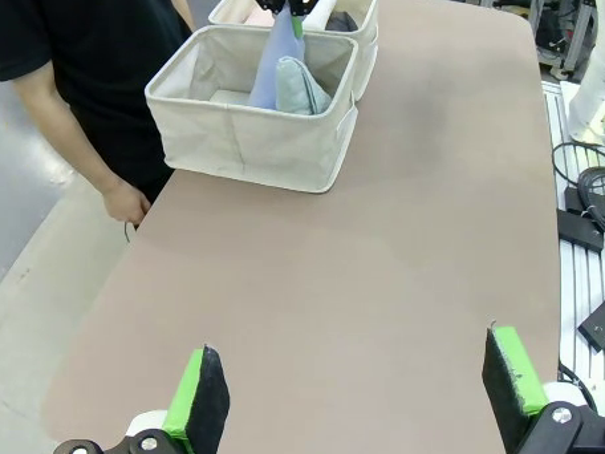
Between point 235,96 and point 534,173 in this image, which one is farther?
point 235,96

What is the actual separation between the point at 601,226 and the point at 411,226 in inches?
17.44

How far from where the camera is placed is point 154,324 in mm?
578

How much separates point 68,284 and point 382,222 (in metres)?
1.406

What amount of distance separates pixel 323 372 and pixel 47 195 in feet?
6.032

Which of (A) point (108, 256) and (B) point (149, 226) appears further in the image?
(A) point (108, 256)

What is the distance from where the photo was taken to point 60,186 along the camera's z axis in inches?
77.41

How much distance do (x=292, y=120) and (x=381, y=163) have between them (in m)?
0.194

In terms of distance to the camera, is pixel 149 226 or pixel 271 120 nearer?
pixel 271 120

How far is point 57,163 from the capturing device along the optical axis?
2.059 m

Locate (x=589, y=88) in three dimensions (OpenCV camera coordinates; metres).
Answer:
(0.666, -0.316, 0.945)

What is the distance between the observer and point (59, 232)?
70.93 inches

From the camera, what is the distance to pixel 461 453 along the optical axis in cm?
47.0

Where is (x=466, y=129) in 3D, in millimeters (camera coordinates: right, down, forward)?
(282, -167, 786)

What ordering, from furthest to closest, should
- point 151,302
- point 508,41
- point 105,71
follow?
point 508,41, point 105,71, point 151,302

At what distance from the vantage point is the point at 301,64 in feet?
1.937

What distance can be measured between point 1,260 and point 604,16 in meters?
2.184

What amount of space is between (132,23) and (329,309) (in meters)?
0.586

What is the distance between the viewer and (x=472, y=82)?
87.0 cm

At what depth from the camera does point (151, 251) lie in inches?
25.45

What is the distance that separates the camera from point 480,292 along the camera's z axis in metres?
0.593

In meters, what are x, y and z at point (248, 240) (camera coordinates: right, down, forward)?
(-0.073, 0.019, 0.656)

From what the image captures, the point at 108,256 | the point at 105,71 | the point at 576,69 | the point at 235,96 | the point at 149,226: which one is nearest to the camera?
the point at 149,226
